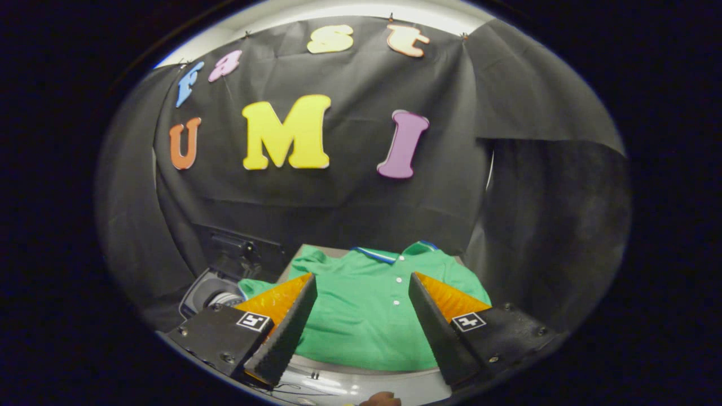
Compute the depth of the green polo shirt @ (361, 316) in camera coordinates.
Roughly 218 mm.

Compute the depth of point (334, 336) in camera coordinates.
Roughly 175 mm.

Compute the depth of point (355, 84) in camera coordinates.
Roughly 509 mm.

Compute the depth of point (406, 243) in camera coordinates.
Roughly 774 mm.

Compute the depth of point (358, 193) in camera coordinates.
Roughly 691 mm.

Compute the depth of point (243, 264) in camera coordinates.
Roughly 437 mm.

